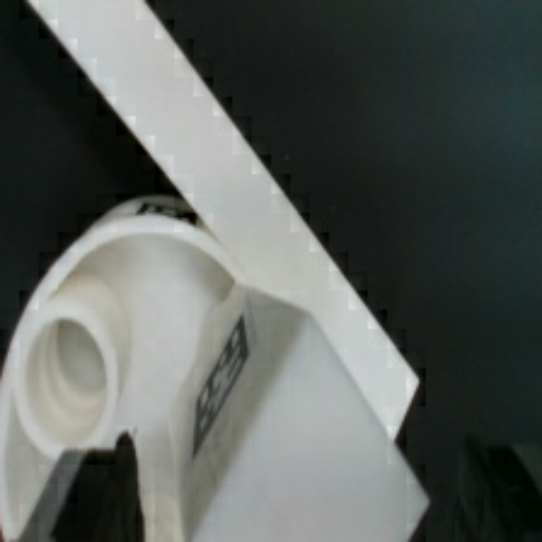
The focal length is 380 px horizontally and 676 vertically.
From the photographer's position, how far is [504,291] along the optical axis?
178 millimetres

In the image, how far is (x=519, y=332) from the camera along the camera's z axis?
7.16 inches

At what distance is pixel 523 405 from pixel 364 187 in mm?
105

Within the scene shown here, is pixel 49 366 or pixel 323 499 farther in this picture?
pixel 49 366

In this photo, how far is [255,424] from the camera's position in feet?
0.244

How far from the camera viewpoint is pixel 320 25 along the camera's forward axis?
0.151 meters

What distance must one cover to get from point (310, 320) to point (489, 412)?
0.495 feet

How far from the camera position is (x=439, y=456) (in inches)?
7.27

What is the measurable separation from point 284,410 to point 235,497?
0.014m

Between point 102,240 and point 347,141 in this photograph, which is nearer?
point 102,240

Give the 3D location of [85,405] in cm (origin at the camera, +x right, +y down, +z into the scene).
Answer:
(-6.9, 2.8, 14.0)

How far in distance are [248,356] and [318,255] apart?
55 mm

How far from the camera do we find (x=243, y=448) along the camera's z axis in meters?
0.074

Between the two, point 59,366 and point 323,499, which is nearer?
point 323,499

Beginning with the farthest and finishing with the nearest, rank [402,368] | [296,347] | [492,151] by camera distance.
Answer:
1. [492,151]
2. [402,368]
3. [296,347]

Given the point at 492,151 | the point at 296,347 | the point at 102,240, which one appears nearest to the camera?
the point at 296,347

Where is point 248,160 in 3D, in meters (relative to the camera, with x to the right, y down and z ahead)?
(-0.009, -0.019, 0.125)

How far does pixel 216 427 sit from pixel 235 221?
1.90 inches

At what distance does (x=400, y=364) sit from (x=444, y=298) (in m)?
0.044

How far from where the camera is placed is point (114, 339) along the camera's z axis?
0.432 ft

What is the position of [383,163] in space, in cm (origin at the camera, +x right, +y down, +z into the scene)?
(4.6, -2.5, 16.2)

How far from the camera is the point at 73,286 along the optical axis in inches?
5.02

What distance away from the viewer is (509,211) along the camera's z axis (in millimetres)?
173
